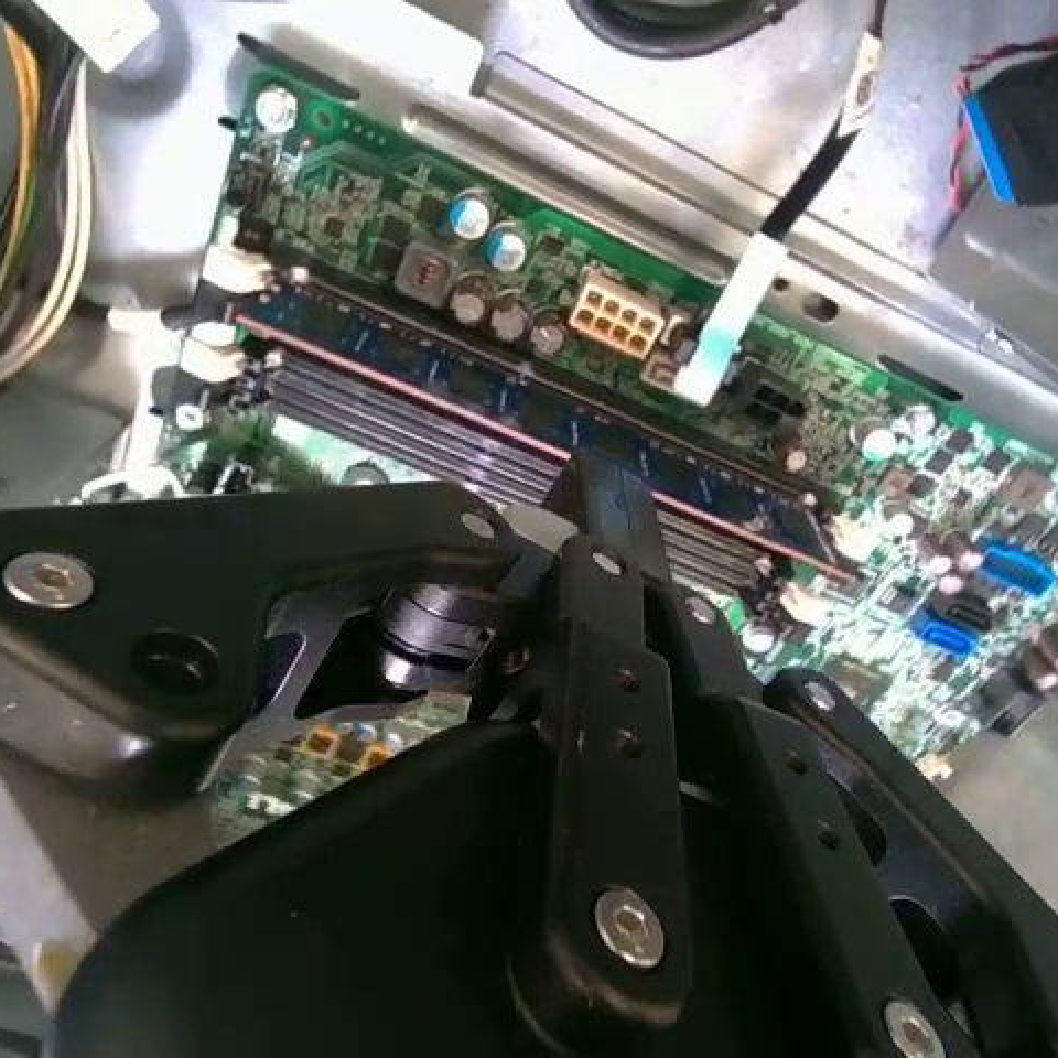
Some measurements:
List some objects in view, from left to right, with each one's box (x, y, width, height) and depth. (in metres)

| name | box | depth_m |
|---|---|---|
| green motherboard | [209, 694, 258, 150] | 0.269 |
| white flat connector | [674, 234, 115, 174] | 0.178 |
| black cable | [760, 121, 97, 121] | 0.178 |

